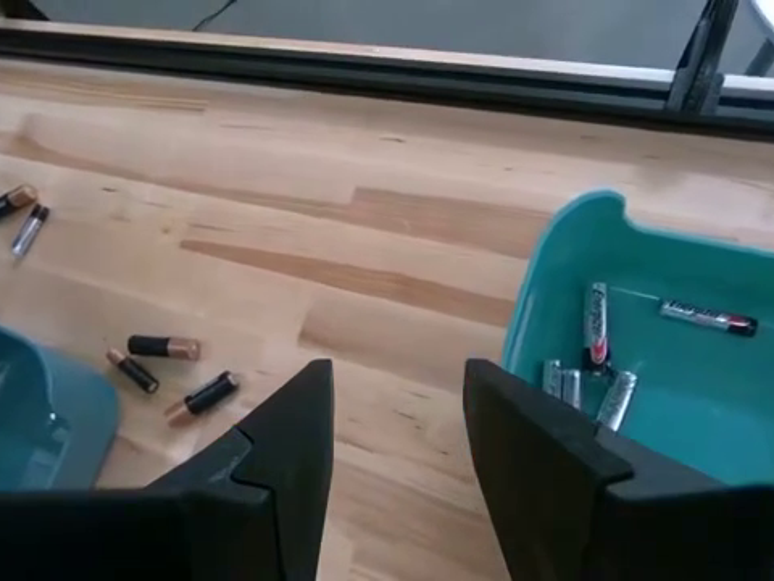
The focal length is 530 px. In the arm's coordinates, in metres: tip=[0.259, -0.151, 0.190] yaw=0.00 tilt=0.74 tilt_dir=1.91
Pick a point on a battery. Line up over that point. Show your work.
Battery: pixel (736, 323)
Going straight down, the gripper lands at: (481, 439)
Gap right in the image ~ 0.136 m
Gap up in the image ~ 0.057 m
Image right, in the arm's axes = (cos(yaw), sin(yaw)) = (cos(0.00), sin(0.00)) = (1.000, 0.000)
Image up, in the arm's axes = (-sin(yaw), cos(yaw)) = (0.000, 1.000)
Move = gap right * image right + gap up * image up = 0.136 * (1.000, 0.000) + 0.057 * (0.000, 1.000) = (0.136, 0.057) m
Target = tip + move = (0.259, -0.151) + (0.136, 0.057) = (0.395, -0.094) m
Distance to move = sqrt(0.136**2 + 0.057**2) = 0.147 m
Lined up already (within 0.02 m)? 0.147 >= 0.02, so no
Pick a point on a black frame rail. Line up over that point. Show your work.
Black frame rail: pixel (689, 105)
Going straight down, the gripper lands at: (481, 439)
Gap right in the image ~ 0.131 m
Gap up in the image ~ 0.181 m
Image right, in the arm's axes = (cos(yaw), sin(yaw)) = (cos(0.00), sin(0.00)) = (1.000, 0.000)
Image up, in the arm's axes = (-sin(yaw), cos(yaw)) = (0.000, 1.000)
Move = gap right * image right + gap up * image up = 0.131 * (1.000, 0.000) + 0.181 * (0.000, 1.000) = (0.131, 0.181) m
Target = tip + move = (0.259, -0.151) + (0.131, 0.181) = (0.390, 0.030) m
Distance to move = sqrt(0.131**2 + 0.181**2) = 0.223 m
Lined up already (within 0.02 m)? 0.223 >= 0.02, so no
